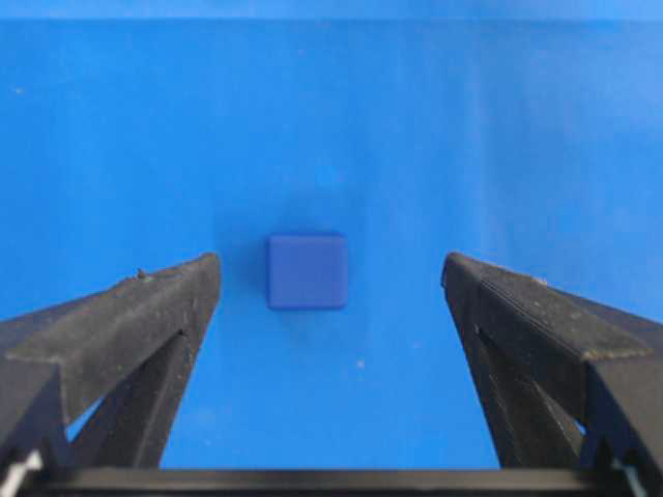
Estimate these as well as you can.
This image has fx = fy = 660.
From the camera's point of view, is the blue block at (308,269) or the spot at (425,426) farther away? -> The spot at (425,426).
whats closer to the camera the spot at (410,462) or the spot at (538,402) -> The spot at (538,402).
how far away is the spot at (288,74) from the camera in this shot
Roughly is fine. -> 35 cm.
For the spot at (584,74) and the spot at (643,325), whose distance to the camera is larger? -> The spot at (584,74).
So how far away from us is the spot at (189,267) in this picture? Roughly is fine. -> 15 cm.
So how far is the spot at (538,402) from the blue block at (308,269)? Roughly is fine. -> 19 cm.
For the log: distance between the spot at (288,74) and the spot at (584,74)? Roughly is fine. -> 16 cm.
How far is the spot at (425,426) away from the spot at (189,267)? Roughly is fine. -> 25 cm.
